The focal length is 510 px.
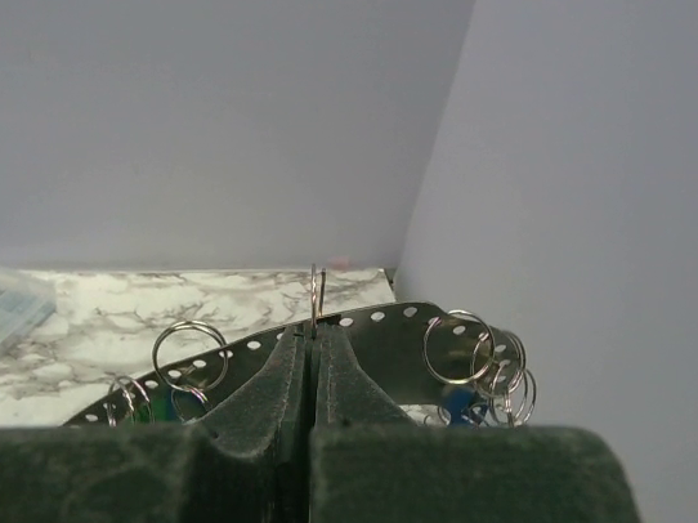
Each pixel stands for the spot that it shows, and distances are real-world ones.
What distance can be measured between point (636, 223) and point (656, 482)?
213mm

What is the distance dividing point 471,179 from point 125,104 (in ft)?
1.502

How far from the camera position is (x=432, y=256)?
790 millimetres

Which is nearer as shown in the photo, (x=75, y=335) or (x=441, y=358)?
(x=441, y=358)

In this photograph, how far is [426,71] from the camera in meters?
0.698

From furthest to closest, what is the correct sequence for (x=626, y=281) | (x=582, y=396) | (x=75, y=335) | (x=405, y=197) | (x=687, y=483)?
(x=405, y=197), (x=75, y=335), (x=582, y=396), (x=626, y=281), (x=687, y=483)

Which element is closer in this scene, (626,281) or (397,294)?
(626,281)

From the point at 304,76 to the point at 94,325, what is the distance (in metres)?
0.445

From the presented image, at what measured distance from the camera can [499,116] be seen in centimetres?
61.2

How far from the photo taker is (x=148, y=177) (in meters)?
0.707

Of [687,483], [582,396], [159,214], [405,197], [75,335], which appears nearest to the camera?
[687,483]

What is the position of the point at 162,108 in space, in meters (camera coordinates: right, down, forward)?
(-0.242, -0.198, 0.652)

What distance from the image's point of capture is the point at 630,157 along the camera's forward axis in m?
0.429

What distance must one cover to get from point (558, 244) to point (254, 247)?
483 mm

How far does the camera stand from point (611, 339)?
452 mm

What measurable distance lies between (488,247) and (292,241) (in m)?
0.333

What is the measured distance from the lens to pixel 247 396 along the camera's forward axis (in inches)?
3.52

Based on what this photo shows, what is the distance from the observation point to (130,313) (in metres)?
0.721

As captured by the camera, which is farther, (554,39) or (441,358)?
(554,39)

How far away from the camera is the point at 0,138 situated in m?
0.629

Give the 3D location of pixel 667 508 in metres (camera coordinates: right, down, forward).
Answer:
(0.254, 0.196, 0.398)

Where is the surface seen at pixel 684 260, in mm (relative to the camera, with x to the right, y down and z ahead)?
(254, 0, 383)

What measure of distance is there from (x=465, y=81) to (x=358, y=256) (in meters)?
0.343
